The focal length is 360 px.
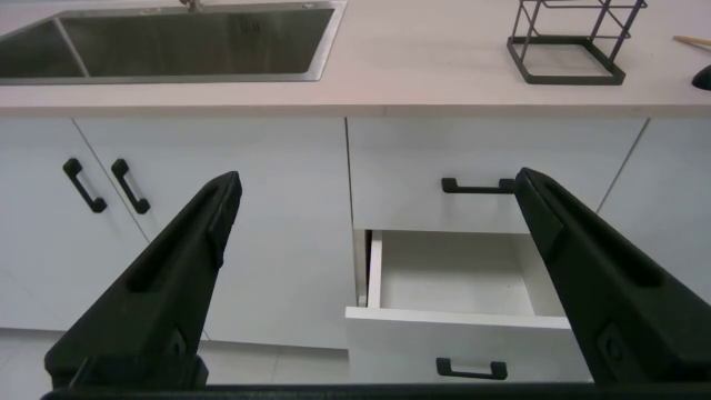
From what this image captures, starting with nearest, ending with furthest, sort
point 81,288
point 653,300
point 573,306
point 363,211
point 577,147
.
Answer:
point 653,300
point 573,306
point 577,147
point 363,211
point 81,288

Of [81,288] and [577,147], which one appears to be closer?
[577,147]

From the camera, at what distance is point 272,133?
50.3 centimetres

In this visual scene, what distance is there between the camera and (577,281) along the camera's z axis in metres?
0.10

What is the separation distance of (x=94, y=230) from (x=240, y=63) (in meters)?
0.49

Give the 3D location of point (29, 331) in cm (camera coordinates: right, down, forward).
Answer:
(-96.0, 37.1, 108.3)

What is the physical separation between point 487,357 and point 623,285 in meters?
0.53

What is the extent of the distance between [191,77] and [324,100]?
225mm

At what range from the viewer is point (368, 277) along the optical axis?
729 mm

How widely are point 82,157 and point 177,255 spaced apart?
60.8 cm

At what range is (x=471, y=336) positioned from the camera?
0.51m

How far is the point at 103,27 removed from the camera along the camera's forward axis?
2.825 feet

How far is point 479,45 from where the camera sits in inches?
23.48

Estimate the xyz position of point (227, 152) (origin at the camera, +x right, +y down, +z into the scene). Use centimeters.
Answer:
(-18.5, -7.7, 53.2)

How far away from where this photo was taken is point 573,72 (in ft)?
1.61

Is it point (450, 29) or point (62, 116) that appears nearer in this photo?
point (62, 116)

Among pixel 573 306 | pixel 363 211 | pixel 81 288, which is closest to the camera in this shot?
pixel 573 306

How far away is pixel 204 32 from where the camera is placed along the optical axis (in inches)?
33.42

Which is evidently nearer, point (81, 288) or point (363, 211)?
point (363, 211)

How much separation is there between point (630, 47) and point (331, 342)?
2.683ft

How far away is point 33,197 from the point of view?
2.072 ft

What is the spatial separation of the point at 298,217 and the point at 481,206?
29.3cm

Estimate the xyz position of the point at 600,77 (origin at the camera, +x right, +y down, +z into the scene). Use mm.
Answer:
(313, -164, 465)
